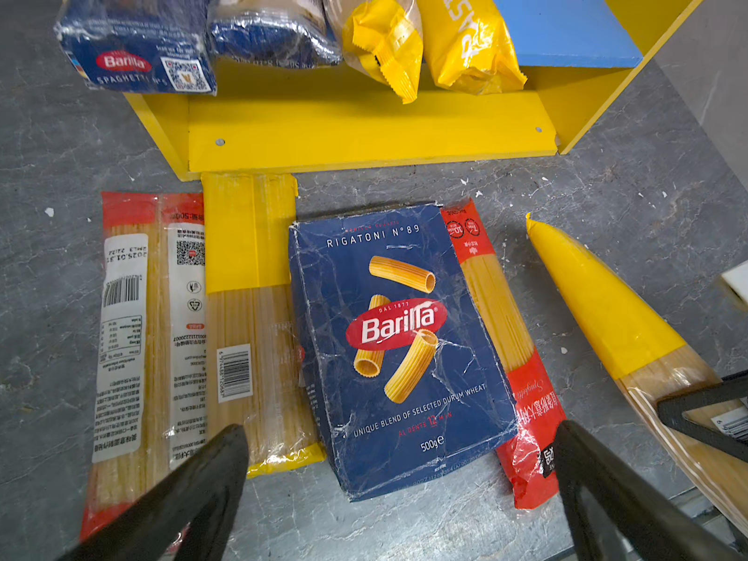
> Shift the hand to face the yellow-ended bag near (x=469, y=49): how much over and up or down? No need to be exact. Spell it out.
five centimetres to the right, twelve centimetres up
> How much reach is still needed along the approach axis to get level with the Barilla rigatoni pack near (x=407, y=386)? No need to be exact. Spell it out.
twelve centimetres
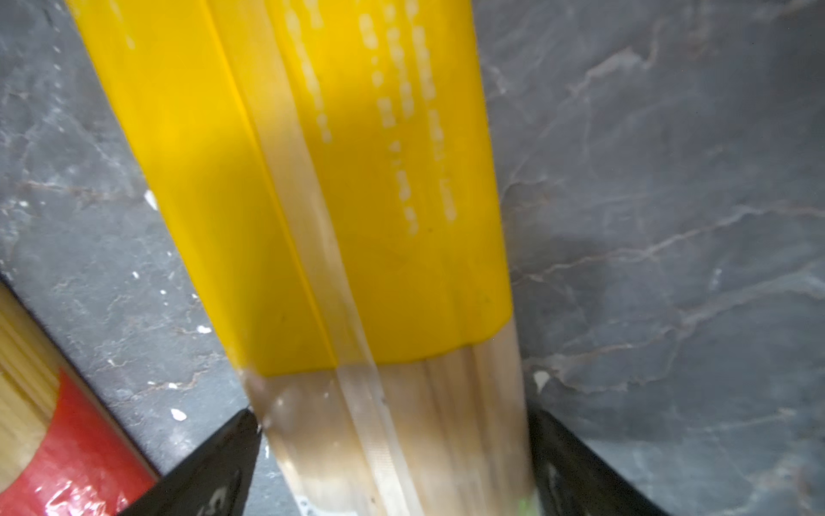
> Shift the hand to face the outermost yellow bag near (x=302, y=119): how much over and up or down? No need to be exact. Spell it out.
two centimetres to the left, nine centimetres up
